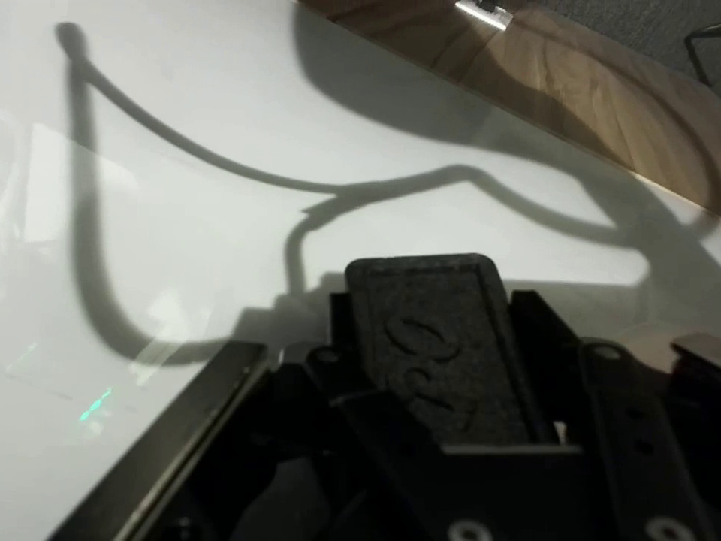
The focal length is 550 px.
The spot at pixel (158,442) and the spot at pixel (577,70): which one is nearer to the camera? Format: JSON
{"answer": "spot at pixel (158,442)"}
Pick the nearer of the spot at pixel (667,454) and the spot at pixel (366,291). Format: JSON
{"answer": "spot at pixel (667,454)"}
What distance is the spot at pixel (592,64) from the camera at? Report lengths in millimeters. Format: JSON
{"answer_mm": 848}
